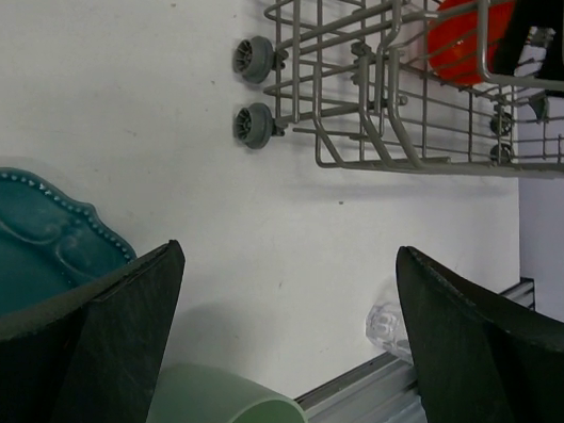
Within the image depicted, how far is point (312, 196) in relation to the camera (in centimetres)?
39.3

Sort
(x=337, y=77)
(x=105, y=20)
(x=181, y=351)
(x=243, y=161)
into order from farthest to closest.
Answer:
(x=337, y=77)
(x=243, y=161)
(x=181, y=351)
(x=105, y=20)

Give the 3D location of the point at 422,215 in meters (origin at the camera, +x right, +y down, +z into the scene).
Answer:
(0.176, 0.005, 0.514)

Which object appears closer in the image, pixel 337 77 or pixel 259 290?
pixel 259 290

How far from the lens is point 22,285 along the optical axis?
244mm

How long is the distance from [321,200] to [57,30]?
0.248m

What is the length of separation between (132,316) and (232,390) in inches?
6.02

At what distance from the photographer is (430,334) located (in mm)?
109

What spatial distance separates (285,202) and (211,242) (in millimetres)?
79

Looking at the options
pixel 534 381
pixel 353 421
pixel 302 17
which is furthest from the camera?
pixel 353 421

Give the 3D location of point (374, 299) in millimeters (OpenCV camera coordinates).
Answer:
(103, 98, 458)

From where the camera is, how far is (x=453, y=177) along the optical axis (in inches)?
22.07

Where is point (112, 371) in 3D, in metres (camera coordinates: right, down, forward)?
(-0.039, 0.037, 0.099)

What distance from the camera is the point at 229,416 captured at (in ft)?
0.722

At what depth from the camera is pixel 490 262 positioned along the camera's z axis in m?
0.645

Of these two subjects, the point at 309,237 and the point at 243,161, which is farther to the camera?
the point at 309,237

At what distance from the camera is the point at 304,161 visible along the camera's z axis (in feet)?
1.264

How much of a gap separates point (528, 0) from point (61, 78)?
0.336 meters

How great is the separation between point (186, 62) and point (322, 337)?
10.89 inches

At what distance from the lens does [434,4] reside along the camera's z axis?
1.652 feet

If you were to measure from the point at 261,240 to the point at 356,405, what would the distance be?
22.3 centimetres

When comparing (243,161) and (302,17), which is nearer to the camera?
(243,161)

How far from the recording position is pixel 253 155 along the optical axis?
0.348m
